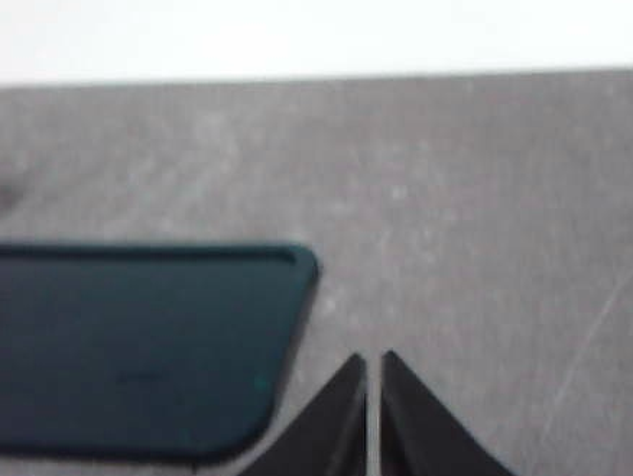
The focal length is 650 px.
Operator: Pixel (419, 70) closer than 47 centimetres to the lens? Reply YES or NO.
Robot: NO
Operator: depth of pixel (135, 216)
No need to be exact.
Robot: 48 centimetres
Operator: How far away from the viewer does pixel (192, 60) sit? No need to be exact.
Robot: 74 centimetres
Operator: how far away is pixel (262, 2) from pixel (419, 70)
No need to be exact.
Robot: 18 centimetres
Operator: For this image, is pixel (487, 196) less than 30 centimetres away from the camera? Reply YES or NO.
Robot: NO
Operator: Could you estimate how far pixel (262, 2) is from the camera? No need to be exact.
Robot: 69 centimetres
